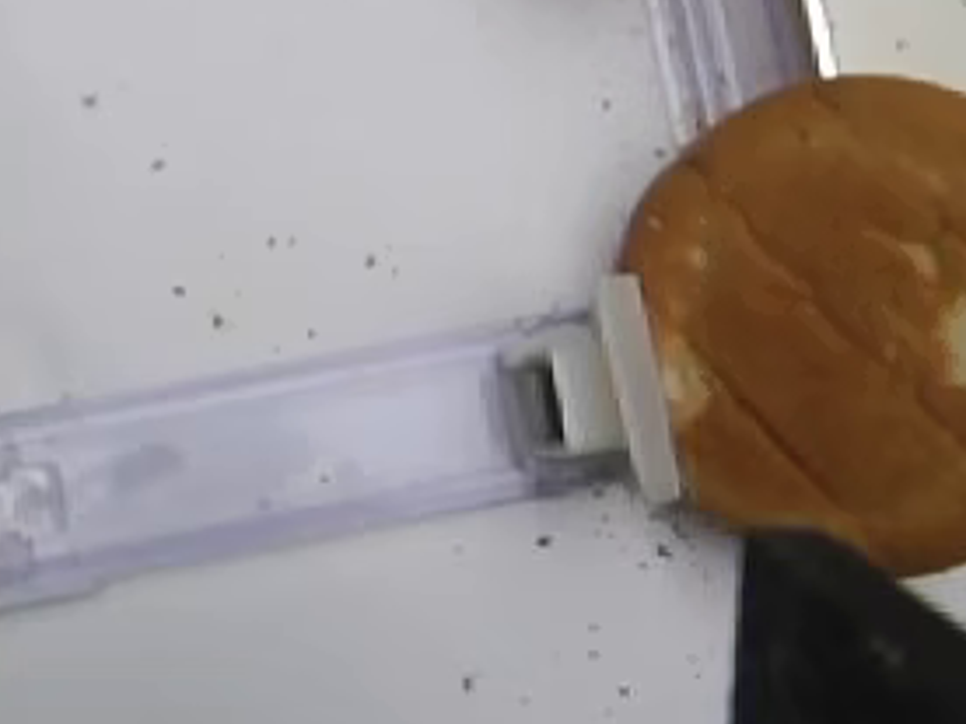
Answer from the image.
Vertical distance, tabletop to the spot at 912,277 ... 5.6 cm
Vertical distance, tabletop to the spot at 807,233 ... 4.5 cm
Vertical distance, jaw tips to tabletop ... 21.6 cm
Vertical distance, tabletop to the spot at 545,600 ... 0.0 cm
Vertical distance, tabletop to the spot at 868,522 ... 4.4 cm
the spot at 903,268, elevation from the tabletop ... 5.5 cm
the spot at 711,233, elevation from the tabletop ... 3.3 cm
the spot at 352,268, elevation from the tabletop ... 0.0 cm
